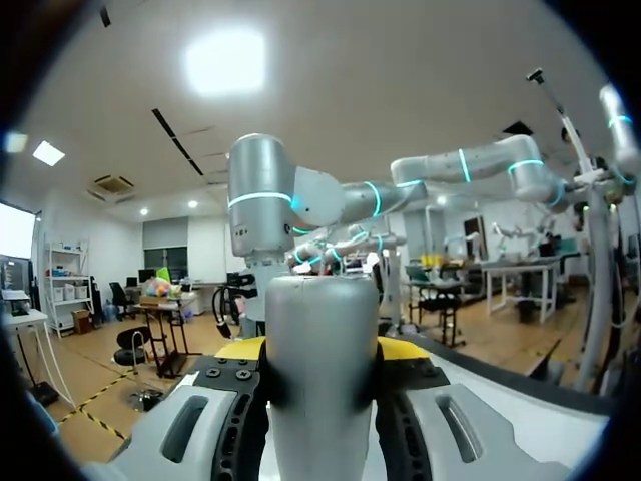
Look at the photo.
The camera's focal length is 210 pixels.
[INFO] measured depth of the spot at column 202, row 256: 4.29 m
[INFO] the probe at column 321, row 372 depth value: 0.07 m
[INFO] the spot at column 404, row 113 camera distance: 2.00 m
